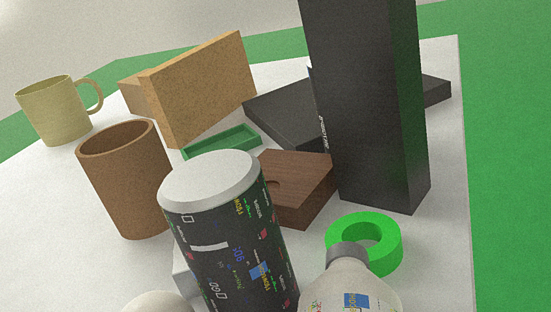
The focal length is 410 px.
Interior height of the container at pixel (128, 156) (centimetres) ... 9.4 cm
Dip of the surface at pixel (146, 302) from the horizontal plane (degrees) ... 9°
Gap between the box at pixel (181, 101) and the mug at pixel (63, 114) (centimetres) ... 24.8 cm
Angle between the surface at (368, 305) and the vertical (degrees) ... 64°
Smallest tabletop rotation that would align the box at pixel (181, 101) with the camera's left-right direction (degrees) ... 55°
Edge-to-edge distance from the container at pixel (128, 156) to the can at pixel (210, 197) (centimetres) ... 12.8 cm
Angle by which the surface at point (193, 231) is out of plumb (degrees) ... 0°
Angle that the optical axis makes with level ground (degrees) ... 28°
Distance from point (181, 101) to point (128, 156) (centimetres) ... 22.7 cm
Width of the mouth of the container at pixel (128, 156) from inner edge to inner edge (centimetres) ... 7.1 cm
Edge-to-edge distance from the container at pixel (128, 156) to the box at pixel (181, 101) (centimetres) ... 12.2 cm
